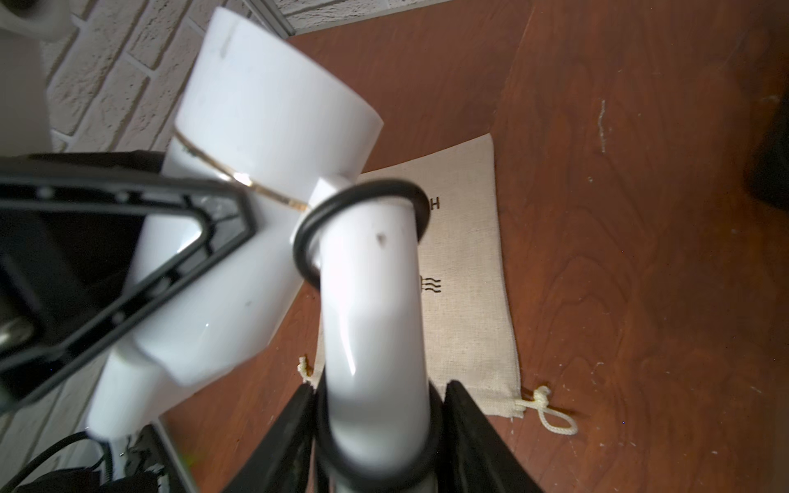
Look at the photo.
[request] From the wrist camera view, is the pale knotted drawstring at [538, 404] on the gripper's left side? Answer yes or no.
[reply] No.
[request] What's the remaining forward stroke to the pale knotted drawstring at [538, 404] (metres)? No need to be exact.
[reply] About 0.08m, forward only.
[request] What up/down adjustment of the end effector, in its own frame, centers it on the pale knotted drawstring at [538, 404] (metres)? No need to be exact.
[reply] Move 0.11m down.
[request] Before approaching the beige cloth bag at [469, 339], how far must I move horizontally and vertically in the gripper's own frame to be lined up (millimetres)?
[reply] It's 77mm to the right and 96mm down in the gripper's frame.
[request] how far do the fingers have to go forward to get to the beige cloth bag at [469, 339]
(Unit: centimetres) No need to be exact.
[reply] 12cm forward.
